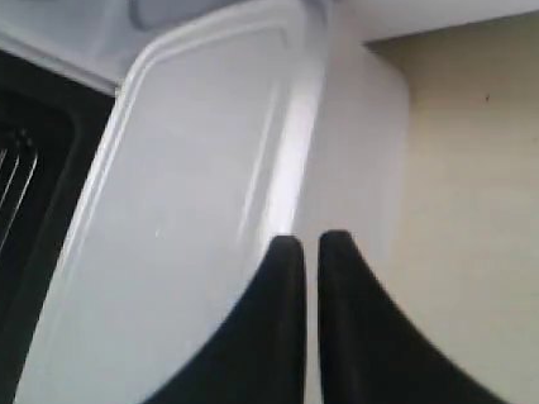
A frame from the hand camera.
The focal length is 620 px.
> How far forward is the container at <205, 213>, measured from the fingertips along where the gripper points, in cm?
7.1
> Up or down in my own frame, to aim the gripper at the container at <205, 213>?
down
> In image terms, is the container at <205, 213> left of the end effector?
yep
